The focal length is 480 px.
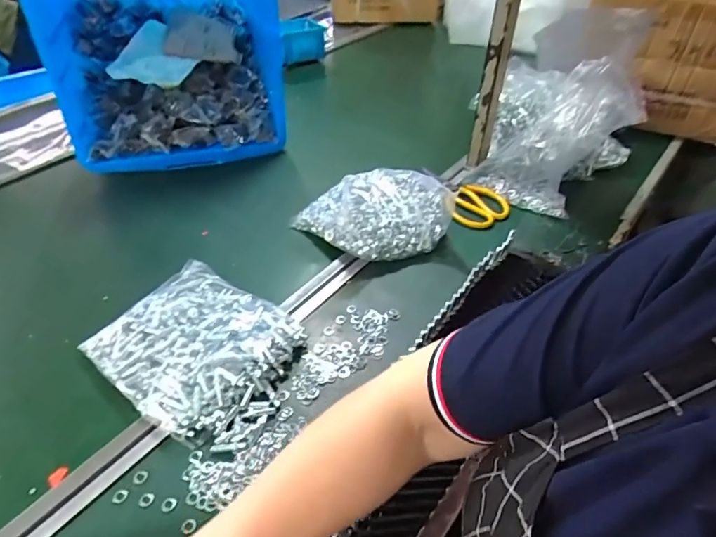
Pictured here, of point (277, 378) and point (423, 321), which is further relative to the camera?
point (423, 321)

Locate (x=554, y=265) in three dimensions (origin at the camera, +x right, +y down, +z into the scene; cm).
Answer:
(30.4, -0.5, 73.9)

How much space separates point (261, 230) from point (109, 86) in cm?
41.6

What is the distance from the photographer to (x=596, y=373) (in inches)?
10.05

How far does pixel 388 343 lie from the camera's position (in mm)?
617

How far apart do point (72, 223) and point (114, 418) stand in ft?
1.520

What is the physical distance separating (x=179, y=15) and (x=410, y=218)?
0.647 m

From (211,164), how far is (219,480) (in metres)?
0.618

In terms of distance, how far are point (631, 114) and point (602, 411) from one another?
659 millimetres

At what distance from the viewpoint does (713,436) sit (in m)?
0.196

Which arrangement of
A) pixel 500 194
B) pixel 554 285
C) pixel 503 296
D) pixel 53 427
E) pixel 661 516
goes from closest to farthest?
pixel 661 516 → pixel 554 285 → pixel 53 427 → pixel 503 296 → pixel 500 194

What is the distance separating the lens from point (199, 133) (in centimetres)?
91.9

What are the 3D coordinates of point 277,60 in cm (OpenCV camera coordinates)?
(-15.3, -39.4, 90.4)

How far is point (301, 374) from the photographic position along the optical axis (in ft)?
1.892

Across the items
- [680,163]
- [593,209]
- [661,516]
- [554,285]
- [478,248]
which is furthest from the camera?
[680,163]

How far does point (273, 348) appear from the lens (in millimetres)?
570

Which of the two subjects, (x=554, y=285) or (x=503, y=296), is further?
(x=503, y=296)

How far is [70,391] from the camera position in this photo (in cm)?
55.8

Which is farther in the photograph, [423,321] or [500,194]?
[500,194]

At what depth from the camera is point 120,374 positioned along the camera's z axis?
556mm

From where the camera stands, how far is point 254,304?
62.9 centimetres

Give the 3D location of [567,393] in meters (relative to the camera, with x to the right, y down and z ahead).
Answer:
(0.119, 0.071, 0.271)

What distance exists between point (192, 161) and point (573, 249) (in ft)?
2.305
